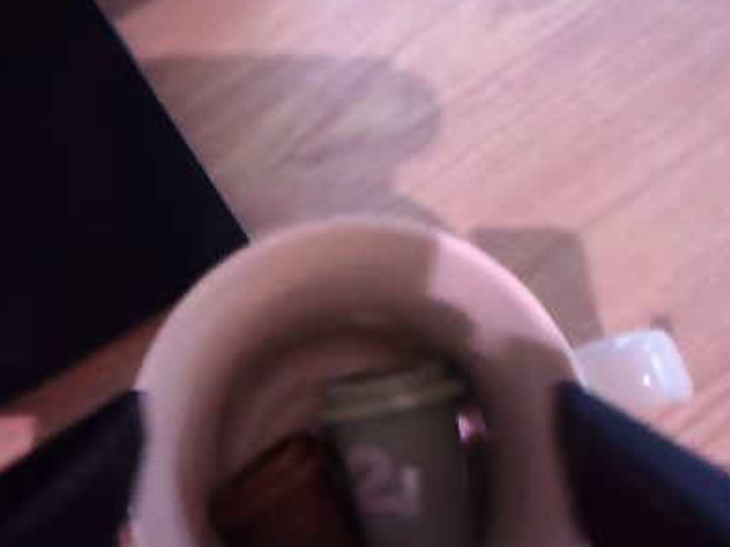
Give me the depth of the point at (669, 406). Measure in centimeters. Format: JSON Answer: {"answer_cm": 16.9}
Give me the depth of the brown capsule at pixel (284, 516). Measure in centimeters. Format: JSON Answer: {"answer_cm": 17.8}
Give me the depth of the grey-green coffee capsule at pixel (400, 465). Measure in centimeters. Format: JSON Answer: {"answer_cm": 17.6}
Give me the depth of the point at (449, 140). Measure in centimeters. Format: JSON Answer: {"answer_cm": 25.3}
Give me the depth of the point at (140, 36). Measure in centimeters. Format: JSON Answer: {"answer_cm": 25.8}
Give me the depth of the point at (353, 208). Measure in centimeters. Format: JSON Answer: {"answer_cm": 24.5}
